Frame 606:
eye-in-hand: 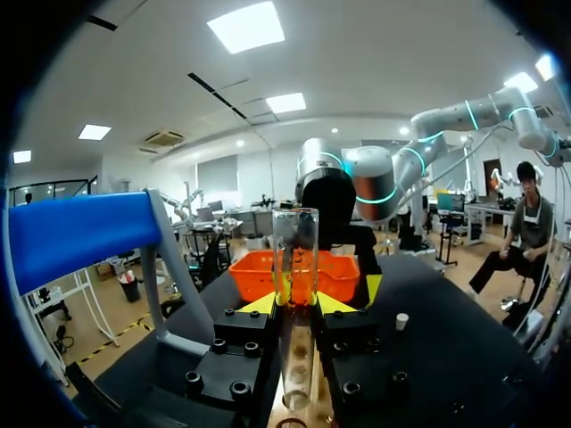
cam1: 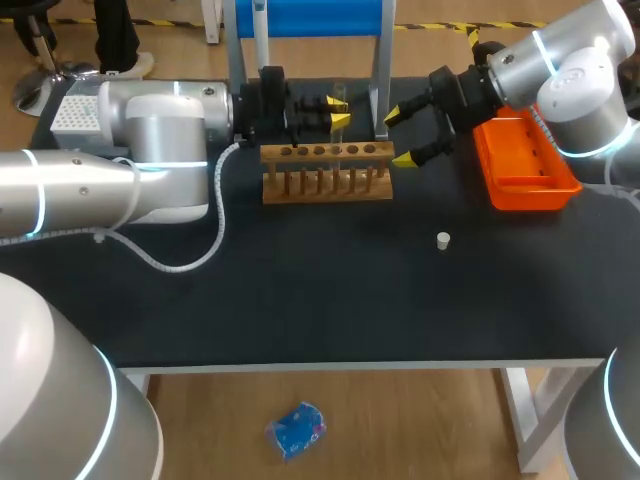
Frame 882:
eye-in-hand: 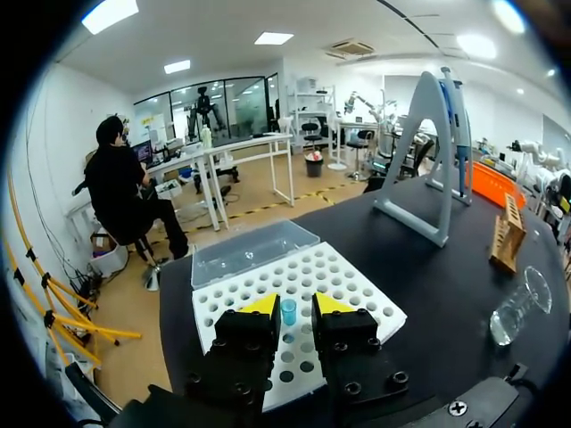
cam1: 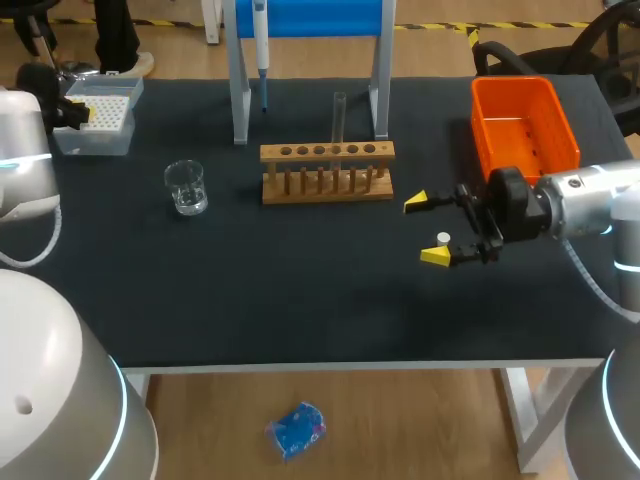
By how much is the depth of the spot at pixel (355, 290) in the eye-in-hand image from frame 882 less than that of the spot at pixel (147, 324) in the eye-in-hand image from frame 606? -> 1.07 m
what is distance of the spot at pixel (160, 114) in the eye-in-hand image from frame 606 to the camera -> Roughly 2.10 m
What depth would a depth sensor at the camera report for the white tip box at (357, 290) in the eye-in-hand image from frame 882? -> Roughly 0.13 m
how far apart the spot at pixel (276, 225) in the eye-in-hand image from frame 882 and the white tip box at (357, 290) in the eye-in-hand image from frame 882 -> Roughly 0.16 m
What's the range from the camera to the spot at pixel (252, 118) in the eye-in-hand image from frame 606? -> Roughly 3.20 m
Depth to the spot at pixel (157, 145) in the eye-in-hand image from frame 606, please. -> Roughly 3.21 m
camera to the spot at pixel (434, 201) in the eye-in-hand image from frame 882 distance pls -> Roughly 0.38 m
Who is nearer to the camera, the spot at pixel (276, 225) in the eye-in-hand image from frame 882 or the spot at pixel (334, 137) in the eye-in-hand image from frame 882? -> The spot at pixel (276, 225) in the eye-in-hand image from frame 882
